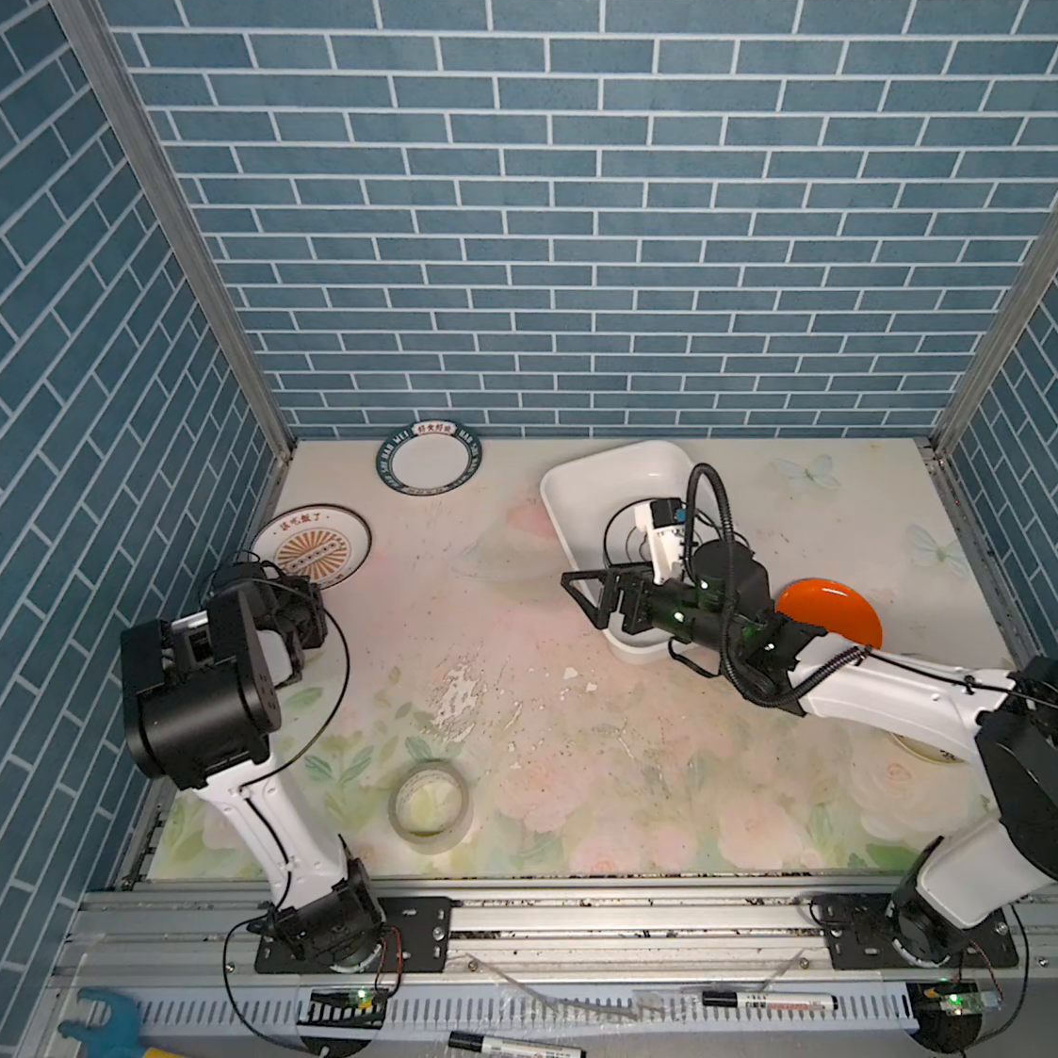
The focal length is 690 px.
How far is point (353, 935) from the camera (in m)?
0.69
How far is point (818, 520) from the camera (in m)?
1.14
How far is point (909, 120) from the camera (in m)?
0.87
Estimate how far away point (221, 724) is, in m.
0.52
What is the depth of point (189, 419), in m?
1.00
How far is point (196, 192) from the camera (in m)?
0.94
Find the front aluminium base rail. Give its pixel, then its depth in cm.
(657, 969), 74.1 cm
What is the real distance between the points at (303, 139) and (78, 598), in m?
0.62
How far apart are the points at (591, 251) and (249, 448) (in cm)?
67.4
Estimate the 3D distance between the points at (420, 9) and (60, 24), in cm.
39.3
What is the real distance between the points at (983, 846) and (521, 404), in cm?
92.8
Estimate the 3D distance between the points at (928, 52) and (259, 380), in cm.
106.4
